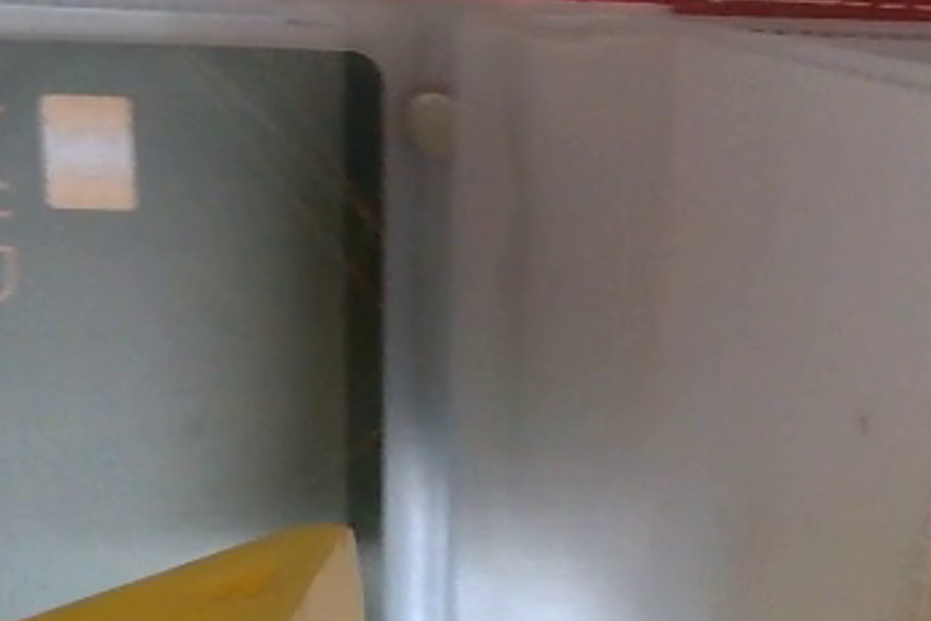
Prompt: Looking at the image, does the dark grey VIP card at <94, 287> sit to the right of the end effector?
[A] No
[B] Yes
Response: [A]

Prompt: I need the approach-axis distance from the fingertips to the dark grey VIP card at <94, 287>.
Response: 0.021 m

